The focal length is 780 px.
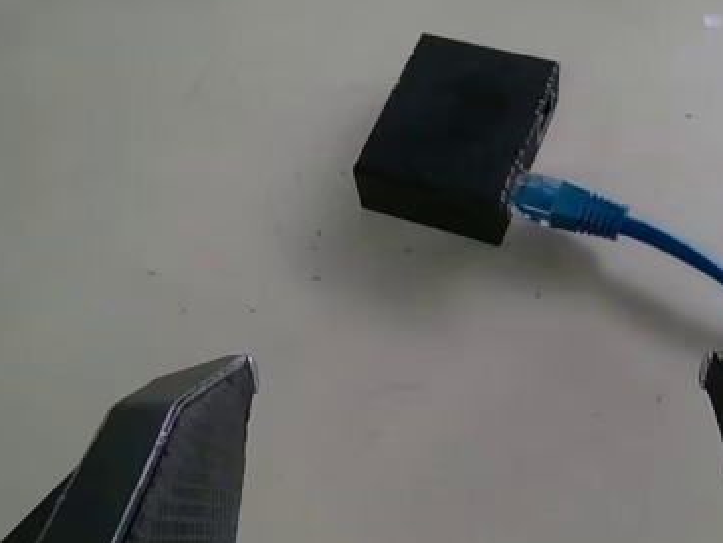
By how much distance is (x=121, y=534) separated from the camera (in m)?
0.063

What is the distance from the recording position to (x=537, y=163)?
0.781 feet

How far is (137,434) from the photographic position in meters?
0.073

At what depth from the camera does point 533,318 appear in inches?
8.34

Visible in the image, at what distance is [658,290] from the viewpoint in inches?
8.24

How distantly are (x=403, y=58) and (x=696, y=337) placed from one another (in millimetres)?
134

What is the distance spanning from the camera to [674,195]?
224 mm

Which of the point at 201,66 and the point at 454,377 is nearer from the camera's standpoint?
the point at 454,377

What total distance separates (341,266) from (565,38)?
110mm

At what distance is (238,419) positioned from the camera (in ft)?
0.316

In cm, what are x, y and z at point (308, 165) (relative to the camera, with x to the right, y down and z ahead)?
(-1.6, -3.3, 25.0)

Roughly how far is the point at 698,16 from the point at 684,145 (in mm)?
56

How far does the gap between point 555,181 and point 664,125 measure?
47 mm

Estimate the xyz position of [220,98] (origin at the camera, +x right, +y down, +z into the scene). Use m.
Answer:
(-0.046, -0.057, 0.269)

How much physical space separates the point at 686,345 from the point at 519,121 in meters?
0.078

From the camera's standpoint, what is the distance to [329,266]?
0.231 metres

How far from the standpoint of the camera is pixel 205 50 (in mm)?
281

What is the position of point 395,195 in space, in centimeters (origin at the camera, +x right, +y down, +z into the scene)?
(1.0, -2.2, 22.8)
